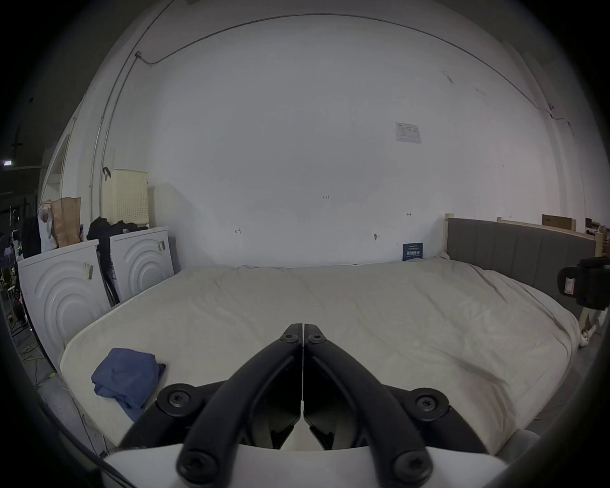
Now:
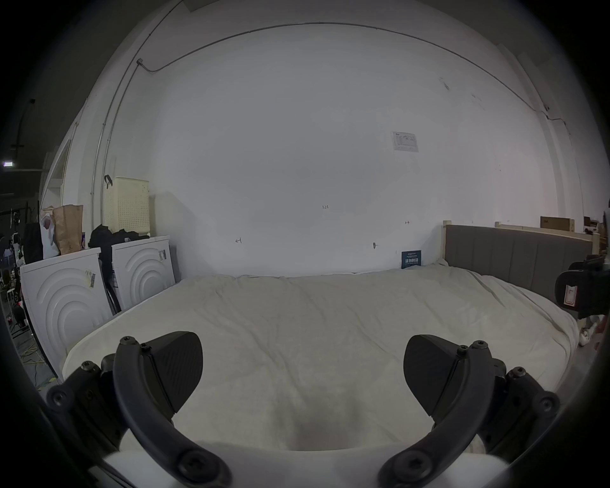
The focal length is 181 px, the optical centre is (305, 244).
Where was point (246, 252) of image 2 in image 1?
[245, 242]
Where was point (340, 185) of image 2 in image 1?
[341, 175]
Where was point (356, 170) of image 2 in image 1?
[358, 160]
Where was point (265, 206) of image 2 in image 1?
[265, 196]
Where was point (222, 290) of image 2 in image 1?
[221, 280]
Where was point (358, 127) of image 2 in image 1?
[360, 117]
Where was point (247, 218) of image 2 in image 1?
[246, 207]
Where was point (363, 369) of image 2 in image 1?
[364, 362]
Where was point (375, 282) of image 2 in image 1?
[375, 274]
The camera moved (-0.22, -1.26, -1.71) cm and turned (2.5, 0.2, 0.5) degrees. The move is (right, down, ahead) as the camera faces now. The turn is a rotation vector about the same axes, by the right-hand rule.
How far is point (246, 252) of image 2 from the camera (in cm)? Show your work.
Same point in image 1: (245, 242)
Lens distortion: small
Without the rotation = (245, 242) rotated by (-2.5, -0.2, -0.5) degrees = (244, 250)
Disparity in x = 244 - 246 = -2 px, too small to triangulate
Estimated depth ≈ 127.8 cm
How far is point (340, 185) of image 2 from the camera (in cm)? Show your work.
Same point in image 1: (341, 175)
Lens distortion: small
Without the rotation = (341, 175) rotated by (-2.5, -0.2, -0.5) degrees = (339, 184)
Disparity in x = 339 - 340 = -1 px, too small to triangulate
Estimated depth ≈ 118.8 cm
